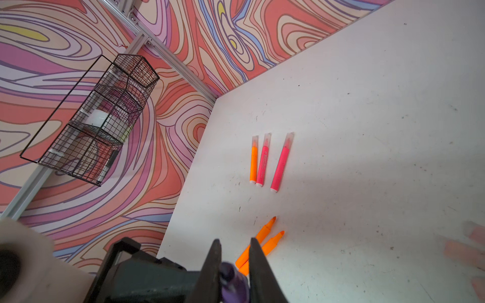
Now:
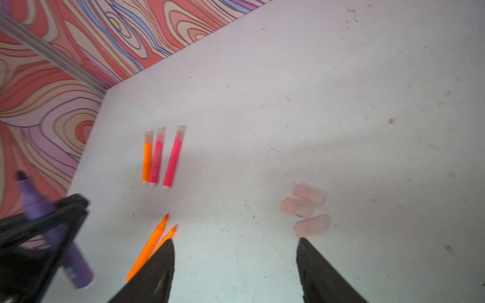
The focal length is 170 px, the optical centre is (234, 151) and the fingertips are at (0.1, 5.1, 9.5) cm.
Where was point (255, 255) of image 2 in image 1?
[395, 295]
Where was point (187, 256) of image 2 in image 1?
[296, 263]
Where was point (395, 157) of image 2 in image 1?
out of view
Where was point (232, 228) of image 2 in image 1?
[357, 252]
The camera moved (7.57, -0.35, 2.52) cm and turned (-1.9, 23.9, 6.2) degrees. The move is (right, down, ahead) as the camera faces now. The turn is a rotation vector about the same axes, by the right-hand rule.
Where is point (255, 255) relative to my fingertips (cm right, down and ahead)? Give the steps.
In image 1: (395, 295)
Lens distortion: small
Corrected for the turn = (395, 295) rotated by (1.9, -23.9, -6.2) degrees = (302, 243)
Disparity in x = 302 - 255 = 47 px
Pixels from centre = 302 - 234 = 68 px
Depth = (focal length * move right - pixels from centre * move ahead) / disparity = (170 * 7.57 - 68 * 2.52) / 47 = (1286.9 - 171.36) / 47 = 1115.54 / 47 = 23.7 cm
Right of the camera ≈ 3.0 cm
Down from the camera ≈ 13.5 cm
Offset = (right, down, depth) - fingertips = (3.0, 13.5, 23.7) - (0.1, 5.1, 9.5) = (2.9, 8.4, 14.2) cm
Between the fingers? no
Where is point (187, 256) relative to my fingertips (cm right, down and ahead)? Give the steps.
In image 1: (296, 263)
Lens distortion: small
Corrected for the turn = (296, 263) rotated by (1.9, -23.9, -6.2) degrees = (232, 245)
Disparity in x = 232 - 187 = 45 px
Pixels from centre = 232 - 234 = -2 px
Depth = (focal length * move right - pixels from centre * move ahead) / disparity = (170 * 7.57 - (-2) * 2.52) / 45 = (1286.9 - (-5.04)) / 45 = 1291.94 / 45 = 28.7 cm
Right of the camera ≈ -7.9 cm
Down from the camera ≈ 16.5 cm
Offset = (right, down, depth) - fingertips = (-7.9, 16.5, 28.7) - (0.1, 5.1, 9.5) = (-8.0, 11.4, 19.2) cm
Between the fingers? no
